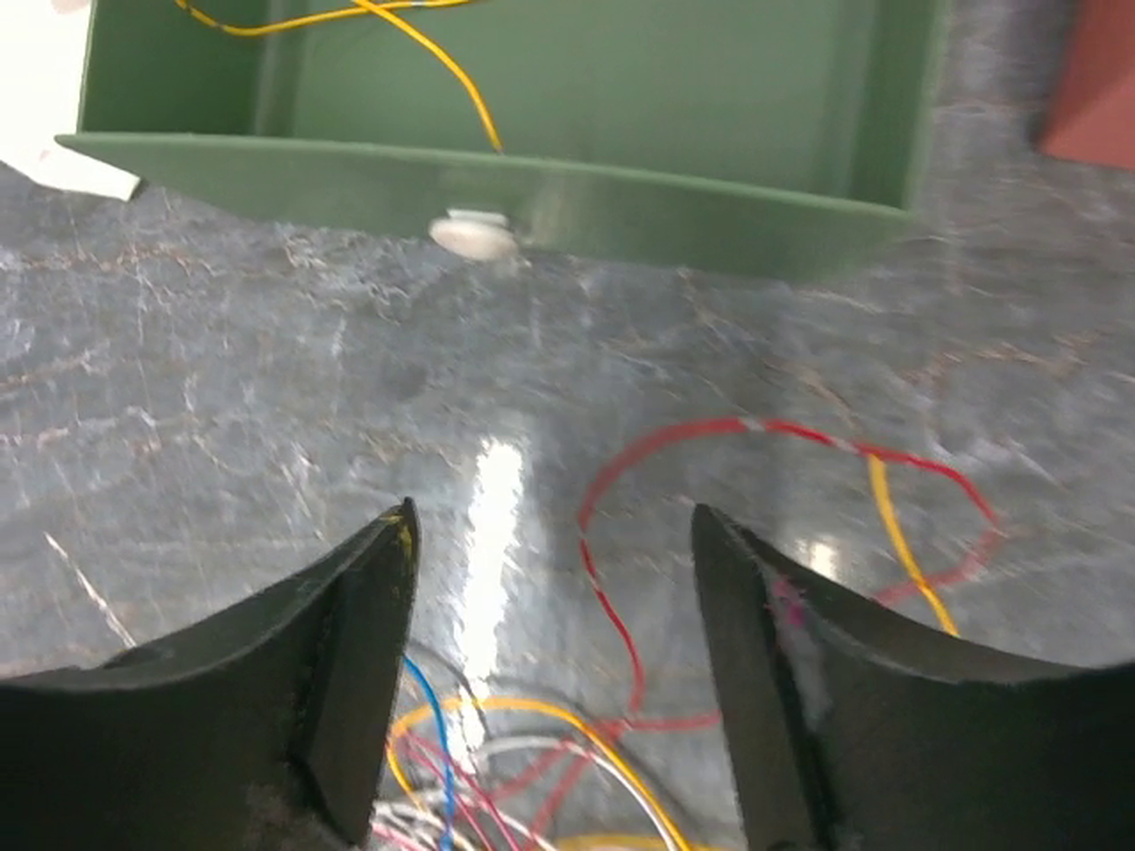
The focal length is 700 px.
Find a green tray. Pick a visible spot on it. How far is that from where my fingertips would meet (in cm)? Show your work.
Where the fingertips would meet: at (555, 524), depth ≈ 14.9 cm
Green tray: at (742, 137), depth ≈ 18.6 cm
Forward = object depth − fingertip depth = 18.6 − 14.9 = 3.7 cm
Right of the fingertips ≈ 5.0 cm
Down from the fingertips ≈ -9.9 cm
Distance = √(forward² + right² + down²) = √(3.7² + 5.0² + (-9.9)²) = 11.7 cm
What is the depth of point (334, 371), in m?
0.214
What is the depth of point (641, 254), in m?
0.185
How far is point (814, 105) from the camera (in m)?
0.182
